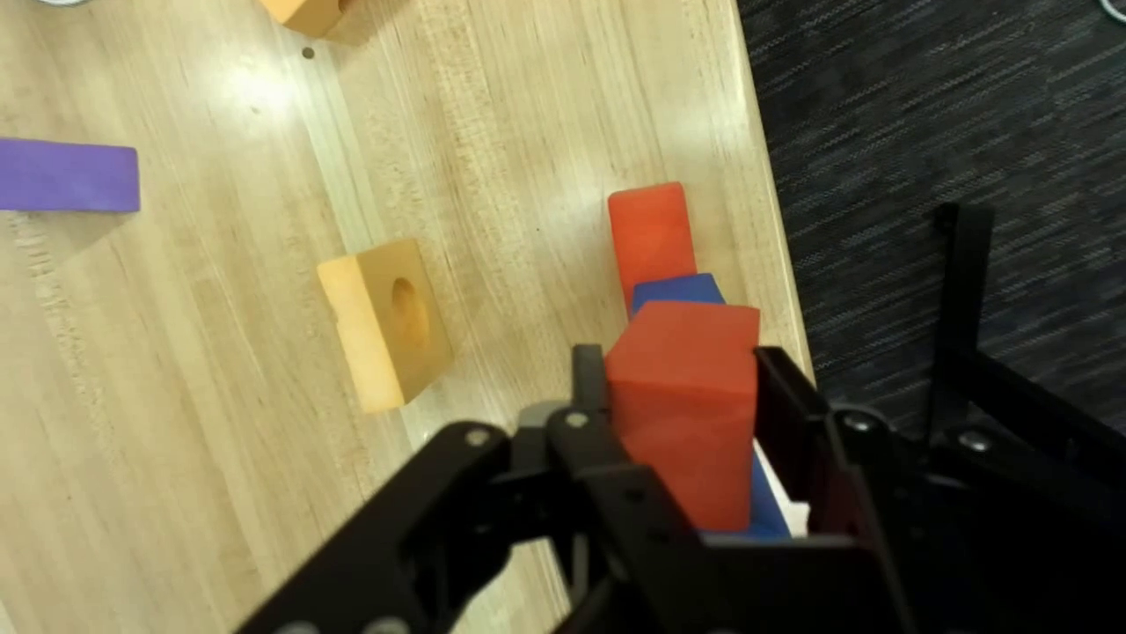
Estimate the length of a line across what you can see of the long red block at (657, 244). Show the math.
Physical size ≈ 3.6 cm
Opposite edges: (614, 252), (691, 238)
Size in the image = √((691 − 614)² + (252 − 238)²) = 78 px
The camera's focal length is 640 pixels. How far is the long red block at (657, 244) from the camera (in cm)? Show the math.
Distance from the camera = focal length × physical size ÷ size in the image = 640 × 3.6 ÷ 78 = 29.5 cm
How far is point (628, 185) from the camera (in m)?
0.339
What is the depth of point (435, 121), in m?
0.347
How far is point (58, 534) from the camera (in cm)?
44.9
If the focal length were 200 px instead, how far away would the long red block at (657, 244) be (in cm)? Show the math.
Distance from the camera = focal length × physical size ÷ size in the image = 200 × 3.6 ÷ 78 = 9.2 cm
